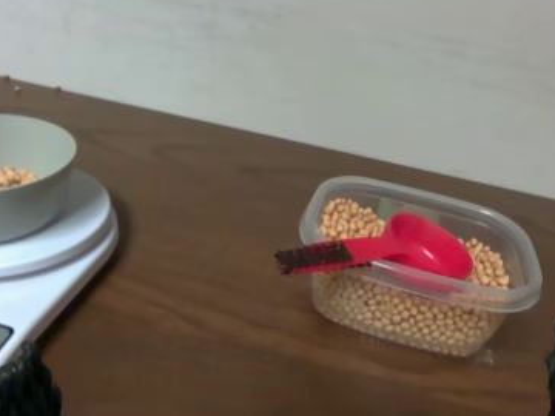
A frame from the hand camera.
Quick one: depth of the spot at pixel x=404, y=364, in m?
0.334 m

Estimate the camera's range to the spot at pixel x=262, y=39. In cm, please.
57.8 cm

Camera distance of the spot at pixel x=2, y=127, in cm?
37.7 cm

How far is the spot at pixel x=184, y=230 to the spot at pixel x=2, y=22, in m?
0.429 m

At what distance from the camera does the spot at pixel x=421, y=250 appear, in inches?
12.6 in

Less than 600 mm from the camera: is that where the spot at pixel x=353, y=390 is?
yep

